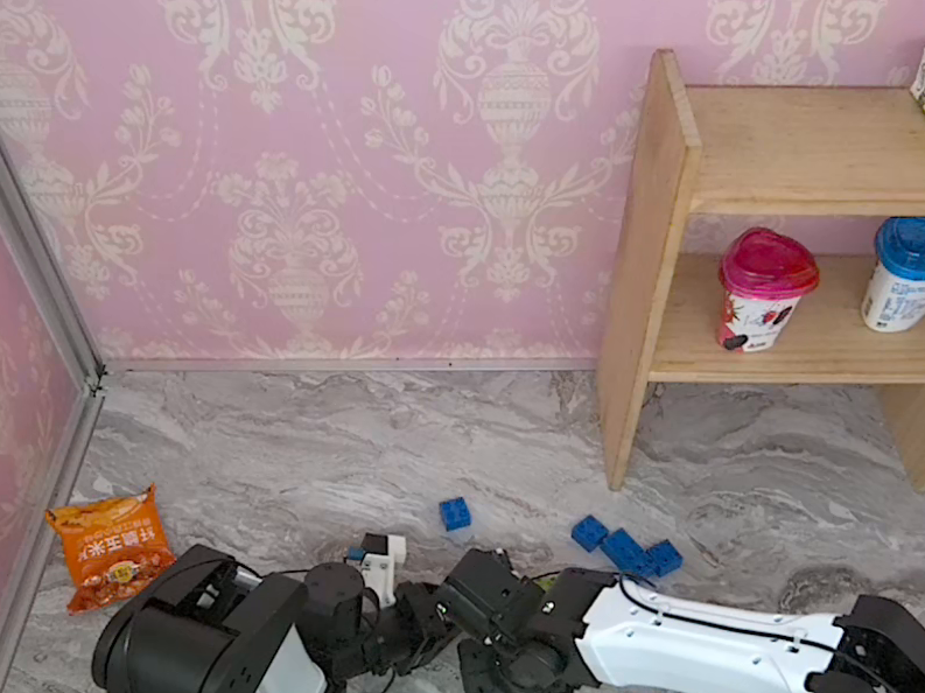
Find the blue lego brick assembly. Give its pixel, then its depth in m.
(661, 558), 1.008 m
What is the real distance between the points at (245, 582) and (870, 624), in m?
0.425
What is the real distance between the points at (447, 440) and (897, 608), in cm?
70.0
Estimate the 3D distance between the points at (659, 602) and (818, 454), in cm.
62.9
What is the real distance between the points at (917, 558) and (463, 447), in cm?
56.5
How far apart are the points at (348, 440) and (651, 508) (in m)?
0.401
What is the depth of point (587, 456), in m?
1.130
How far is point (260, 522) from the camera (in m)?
1.063
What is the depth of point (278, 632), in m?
0.599
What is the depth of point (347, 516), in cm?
106.8
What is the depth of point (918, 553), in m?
1.035
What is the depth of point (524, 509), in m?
1.075
